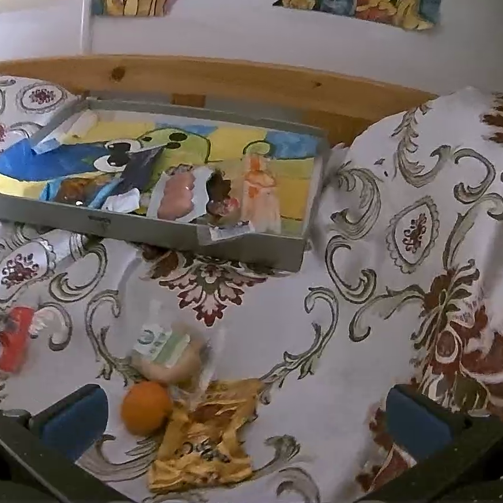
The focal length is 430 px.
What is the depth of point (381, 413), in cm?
25.4
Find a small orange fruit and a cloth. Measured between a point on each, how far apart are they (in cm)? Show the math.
Small orange fruit: pixel (144, 408), depth: about 27.4 cm
Cloth: pixel (458, 273), depth: about 25.9 cm
Difference in the image plane: about 22.6 cm
Depth difference = 27.4 - 25.9 = 1.5 cm
Total distance = sqrt(difference in the image plane^2 + depth difference^2) = sqrt(22.6^2 + 1.5^2) = 22.6 cm
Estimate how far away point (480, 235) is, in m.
0.265
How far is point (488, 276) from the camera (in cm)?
24.8
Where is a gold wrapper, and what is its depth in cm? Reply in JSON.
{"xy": [201, 452], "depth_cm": 25.6}
